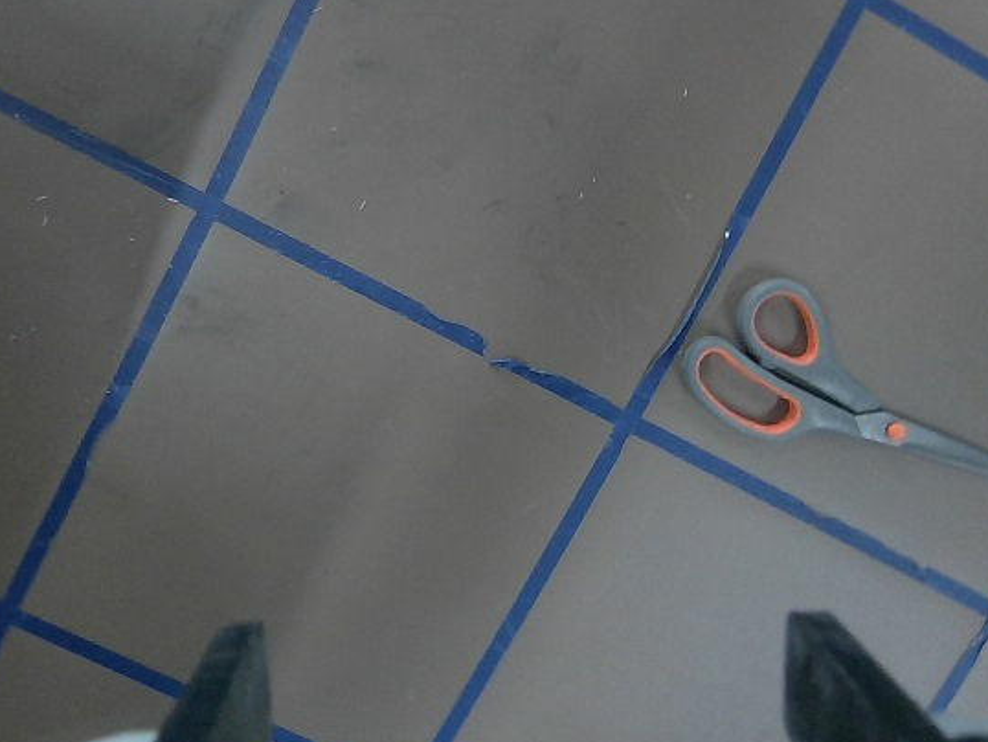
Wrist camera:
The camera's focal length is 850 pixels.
**tcp to the scissors @ (818, 393) along the approach axis, how far
Tell me briefly.**
I'd say 28 cm.

**Operator check: the scissors @ (818, 393) left or right of TCP? Tell me briefly.**
Right, as far as I can tell.

